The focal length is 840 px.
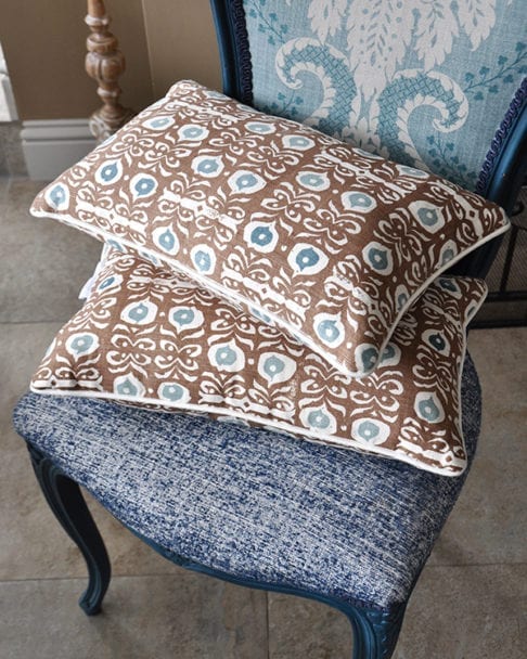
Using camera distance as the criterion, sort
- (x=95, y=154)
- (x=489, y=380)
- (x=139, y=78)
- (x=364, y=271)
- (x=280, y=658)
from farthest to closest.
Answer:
(x=139, y=78), (x=489, y=380), (x=280, y=658), (x=95, y=154), (x=364, y=271)

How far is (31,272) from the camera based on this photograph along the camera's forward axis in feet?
5.85

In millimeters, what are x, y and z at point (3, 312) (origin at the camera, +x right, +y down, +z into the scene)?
(-523, -34, 1696)

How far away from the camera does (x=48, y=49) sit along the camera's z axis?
180 cm

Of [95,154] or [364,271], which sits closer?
[364,271]

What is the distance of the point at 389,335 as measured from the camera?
2.65 feet

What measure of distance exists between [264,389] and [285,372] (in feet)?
0.09

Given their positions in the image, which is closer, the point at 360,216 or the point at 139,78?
the point at 360,216

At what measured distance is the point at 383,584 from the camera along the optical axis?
0.80 metres

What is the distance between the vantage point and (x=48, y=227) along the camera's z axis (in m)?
1.89

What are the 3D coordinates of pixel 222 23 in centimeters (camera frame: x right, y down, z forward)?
(-5, -38, 104)

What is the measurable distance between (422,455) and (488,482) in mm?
620

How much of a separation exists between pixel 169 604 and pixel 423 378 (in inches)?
24.1

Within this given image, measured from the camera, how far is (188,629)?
1.22 m

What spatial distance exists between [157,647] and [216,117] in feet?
2.42

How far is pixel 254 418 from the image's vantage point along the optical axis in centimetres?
87

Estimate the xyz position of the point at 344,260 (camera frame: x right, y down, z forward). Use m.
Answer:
(0.08, -0.07, 0.82)

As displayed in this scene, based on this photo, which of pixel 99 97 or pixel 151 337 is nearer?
pixel 151 337

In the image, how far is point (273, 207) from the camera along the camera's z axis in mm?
858

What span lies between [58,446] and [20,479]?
0.52m

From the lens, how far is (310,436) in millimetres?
863

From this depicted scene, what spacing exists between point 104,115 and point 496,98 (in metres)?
1.03

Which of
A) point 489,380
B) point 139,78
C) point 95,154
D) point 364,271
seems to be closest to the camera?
point 364,271
